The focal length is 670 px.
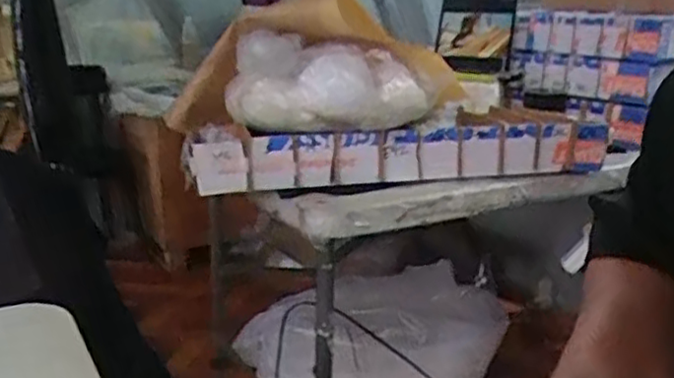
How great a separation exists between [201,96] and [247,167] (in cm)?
27.9

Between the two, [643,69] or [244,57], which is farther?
[643,69]

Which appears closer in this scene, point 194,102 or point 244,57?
point 244,57

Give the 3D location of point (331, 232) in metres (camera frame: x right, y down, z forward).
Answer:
(-0.007, 0.057, 0.872)

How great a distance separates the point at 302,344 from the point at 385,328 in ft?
0.633

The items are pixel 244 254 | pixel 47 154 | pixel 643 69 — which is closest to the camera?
pixel 643 69

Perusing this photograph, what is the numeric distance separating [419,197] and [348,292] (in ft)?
1.860

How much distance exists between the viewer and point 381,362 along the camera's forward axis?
1.328 meters

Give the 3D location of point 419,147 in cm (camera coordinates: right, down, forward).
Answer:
(12.1, -6.2, 99.3)

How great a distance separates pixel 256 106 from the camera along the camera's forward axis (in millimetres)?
947

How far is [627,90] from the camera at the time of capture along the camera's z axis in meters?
1.310

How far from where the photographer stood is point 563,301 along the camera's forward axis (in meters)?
2.138

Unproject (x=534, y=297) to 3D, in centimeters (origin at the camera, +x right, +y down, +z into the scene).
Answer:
(63.5, 35.0, 216.1)

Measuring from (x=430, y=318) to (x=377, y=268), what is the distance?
474 millimetres

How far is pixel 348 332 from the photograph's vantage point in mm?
1300

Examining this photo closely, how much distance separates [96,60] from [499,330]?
2.006 m

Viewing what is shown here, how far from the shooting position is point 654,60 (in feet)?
4.091

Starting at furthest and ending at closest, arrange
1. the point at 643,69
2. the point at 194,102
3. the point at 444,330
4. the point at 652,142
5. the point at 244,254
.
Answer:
1. the point at 244,254
2. the point at 444,330
3. the point at 643,69
4. the point at 194,102
5. the point at 652,142

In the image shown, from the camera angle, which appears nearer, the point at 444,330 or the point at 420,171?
the point at 420,171

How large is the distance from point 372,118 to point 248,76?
19.7cm

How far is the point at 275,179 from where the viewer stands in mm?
937

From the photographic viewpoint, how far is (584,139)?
3.463 feet

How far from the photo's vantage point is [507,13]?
60.20 inches
